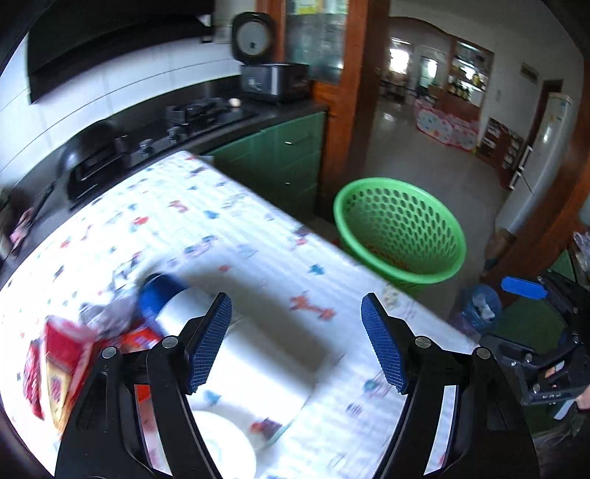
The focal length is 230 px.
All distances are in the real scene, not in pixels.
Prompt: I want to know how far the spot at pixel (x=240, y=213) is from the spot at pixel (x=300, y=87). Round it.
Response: Roughly 84 centimeters.

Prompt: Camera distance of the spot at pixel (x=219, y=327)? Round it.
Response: Roughly 9 centimeters.

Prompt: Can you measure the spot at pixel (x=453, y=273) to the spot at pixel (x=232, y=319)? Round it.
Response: Roughly 34 centimeters.

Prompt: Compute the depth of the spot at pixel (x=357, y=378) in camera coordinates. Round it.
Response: Roughly 20 centimeters.

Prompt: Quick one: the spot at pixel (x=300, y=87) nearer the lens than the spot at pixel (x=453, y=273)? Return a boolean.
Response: False

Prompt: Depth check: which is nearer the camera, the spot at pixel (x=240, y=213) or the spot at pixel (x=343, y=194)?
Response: The spot at pixel (x=240, y=213).

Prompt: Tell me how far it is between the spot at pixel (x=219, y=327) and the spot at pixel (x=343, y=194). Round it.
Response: Roughly 38 centimeters.

